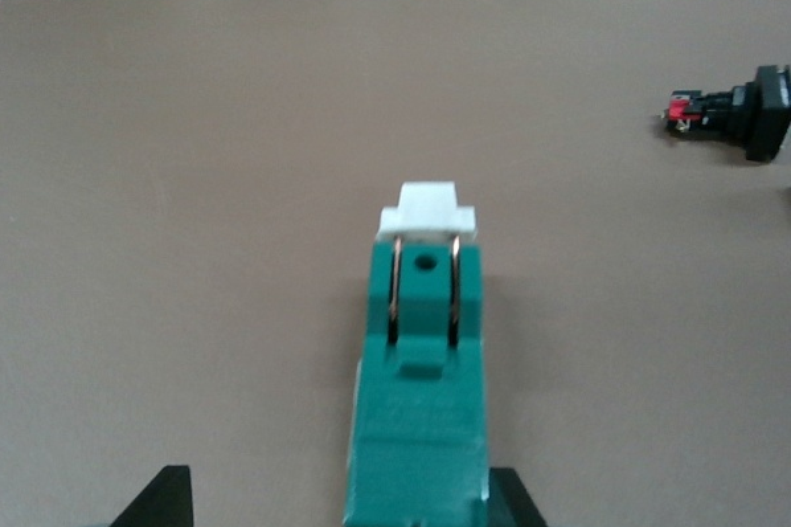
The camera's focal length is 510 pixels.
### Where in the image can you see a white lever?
(429, 212)

